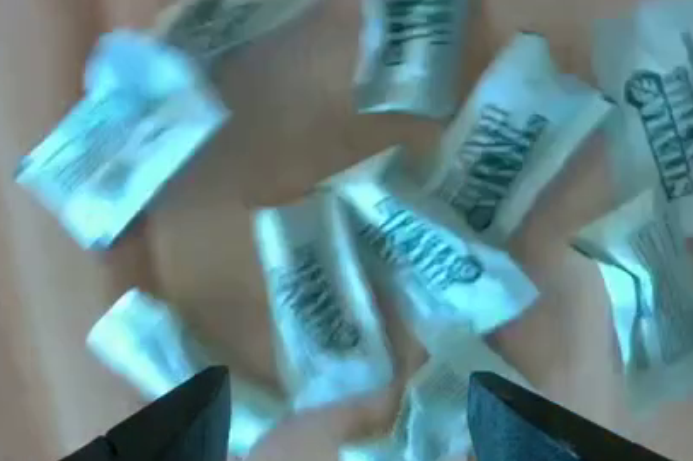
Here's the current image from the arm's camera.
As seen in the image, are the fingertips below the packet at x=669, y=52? yes
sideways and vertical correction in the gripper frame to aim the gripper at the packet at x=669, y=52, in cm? right 8.1 centimeters; up 6.8 centimeters
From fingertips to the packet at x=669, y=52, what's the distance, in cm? 11.8 centimeters
